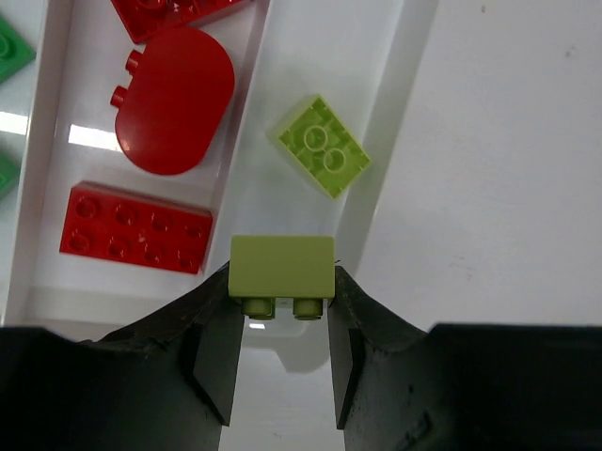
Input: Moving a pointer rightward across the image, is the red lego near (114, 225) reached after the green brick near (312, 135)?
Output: no
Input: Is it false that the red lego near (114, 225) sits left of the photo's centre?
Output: no
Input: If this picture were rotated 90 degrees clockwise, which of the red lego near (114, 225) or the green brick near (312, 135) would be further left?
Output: the red lego
